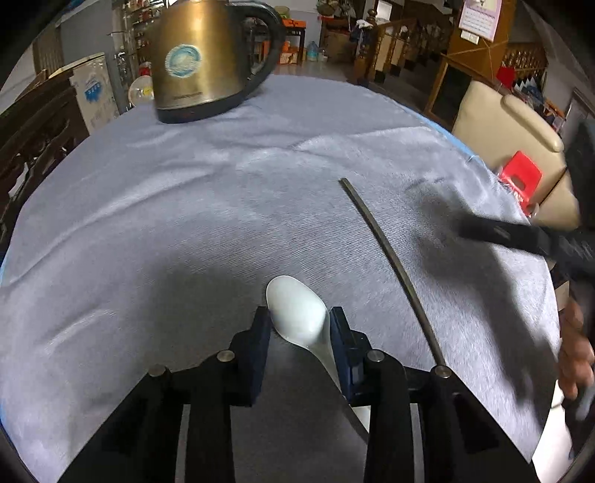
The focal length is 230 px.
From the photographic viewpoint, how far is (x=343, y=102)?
33.7cm

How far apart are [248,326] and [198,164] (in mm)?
174

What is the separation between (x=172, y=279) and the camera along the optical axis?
0.468 feet

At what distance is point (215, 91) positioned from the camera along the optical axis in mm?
250

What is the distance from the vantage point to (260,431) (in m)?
0.099

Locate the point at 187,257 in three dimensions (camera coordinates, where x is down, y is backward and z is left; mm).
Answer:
(2, -153, 80)

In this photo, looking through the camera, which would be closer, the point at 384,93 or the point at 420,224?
the point at 420,224

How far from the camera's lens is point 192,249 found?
6.15 inches

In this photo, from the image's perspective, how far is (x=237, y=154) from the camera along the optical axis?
0.220 metres

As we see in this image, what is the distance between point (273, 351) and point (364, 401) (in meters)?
0.071

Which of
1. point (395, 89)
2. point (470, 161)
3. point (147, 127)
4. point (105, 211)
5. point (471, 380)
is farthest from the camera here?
point (395, 89)

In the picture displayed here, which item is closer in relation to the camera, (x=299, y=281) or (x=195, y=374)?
(x=195, y=374)

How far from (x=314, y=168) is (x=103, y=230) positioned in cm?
21.9

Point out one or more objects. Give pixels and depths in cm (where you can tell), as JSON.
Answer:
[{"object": "grey cloth", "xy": [186, 223], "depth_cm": 16.8}, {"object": "white spoon", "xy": [298, 308], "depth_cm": 12.8}, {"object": "single dark chopstick", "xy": [395, 262], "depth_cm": 16.5}, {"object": "brass-coloured electric kettle", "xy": [208, 63]}]

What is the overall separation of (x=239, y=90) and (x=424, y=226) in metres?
0.319

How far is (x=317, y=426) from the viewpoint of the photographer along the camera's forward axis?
0.103 meters

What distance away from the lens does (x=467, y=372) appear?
12.0cm

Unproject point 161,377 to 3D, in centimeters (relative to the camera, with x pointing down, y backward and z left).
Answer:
(4.3, -6.1, 4.7)
